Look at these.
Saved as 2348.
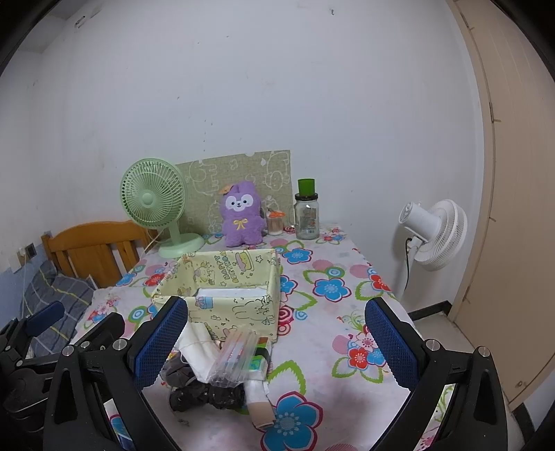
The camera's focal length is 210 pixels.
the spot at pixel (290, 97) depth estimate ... 62.6 cm.
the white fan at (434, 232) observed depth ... 62.2 cm.
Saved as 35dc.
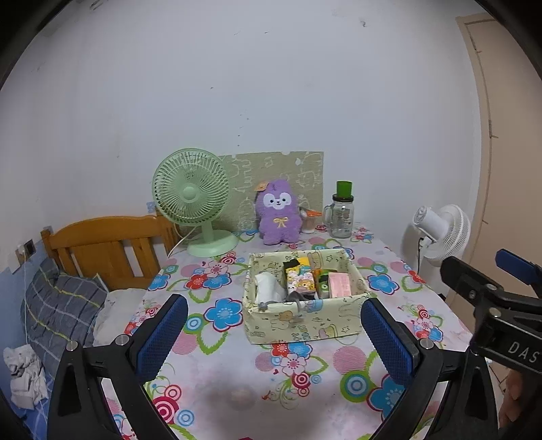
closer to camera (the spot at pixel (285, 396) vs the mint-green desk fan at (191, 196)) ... The spot at pixel (285, 396).
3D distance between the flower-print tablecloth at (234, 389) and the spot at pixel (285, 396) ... 7.6 cm.
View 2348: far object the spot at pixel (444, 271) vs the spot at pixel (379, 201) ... The spot at pixel (444, 271).
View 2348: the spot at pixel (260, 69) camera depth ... 57.8 cm.
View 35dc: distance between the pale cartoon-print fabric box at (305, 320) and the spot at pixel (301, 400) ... 12.5 cm.
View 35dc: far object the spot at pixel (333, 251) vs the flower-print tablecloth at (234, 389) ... The spot at pixel (333, 251).
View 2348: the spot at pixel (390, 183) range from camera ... 75.4 cm.
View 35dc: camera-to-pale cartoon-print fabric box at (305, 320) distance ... 29.2 cm.
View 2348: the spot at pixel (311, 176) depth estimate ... 74.1 cm.
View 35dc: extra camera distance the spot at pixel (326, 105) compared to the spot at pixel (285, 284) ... 19.2 cm.
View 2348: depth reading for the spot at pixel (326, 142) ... 69.4 cm.
